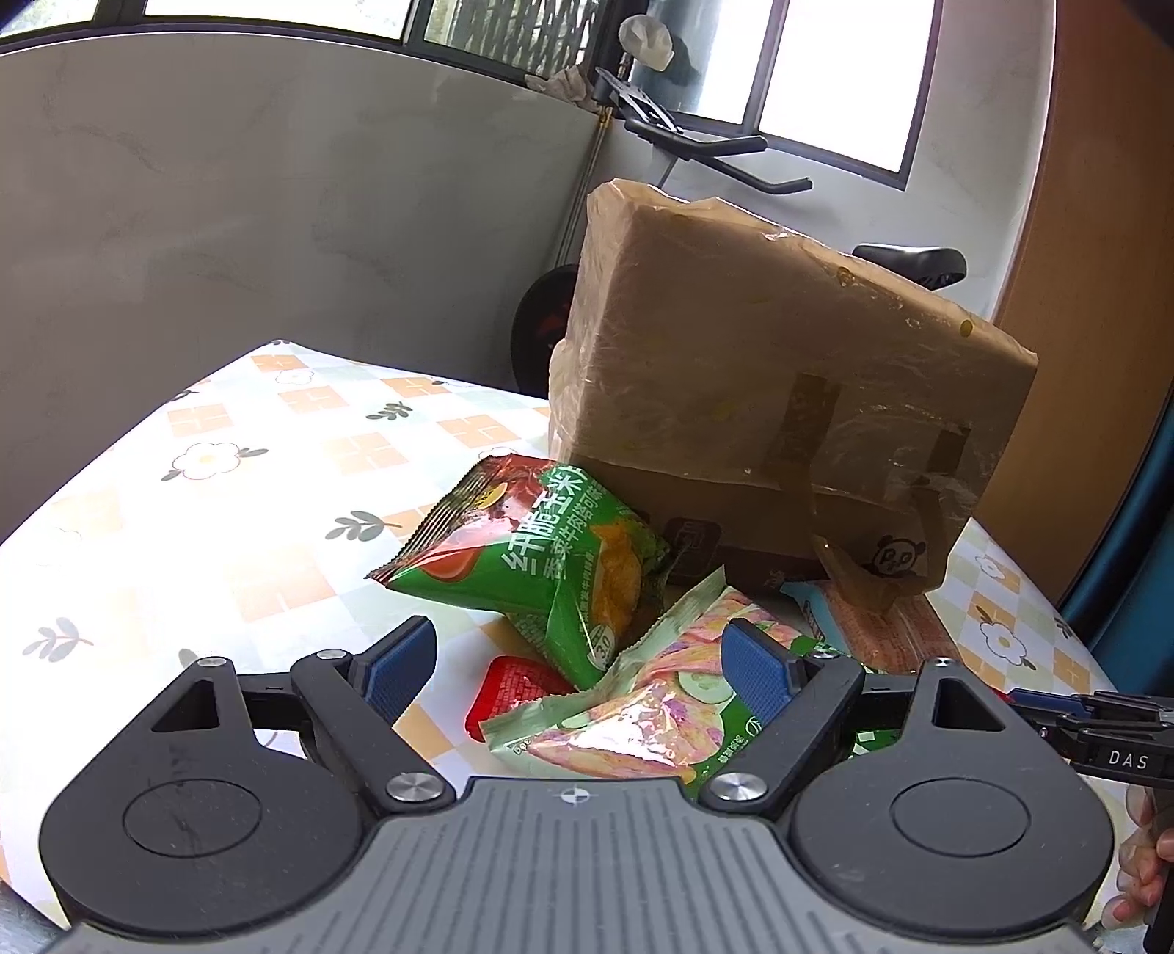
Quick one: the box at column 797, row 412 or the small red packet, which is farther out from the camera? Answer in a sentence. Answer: The box is the farther one.
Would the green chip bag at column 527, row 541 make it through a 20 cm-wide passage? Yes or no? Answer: yes
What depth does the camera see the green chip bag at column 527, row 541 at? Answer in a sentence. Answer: It's about 23.8 cm away.
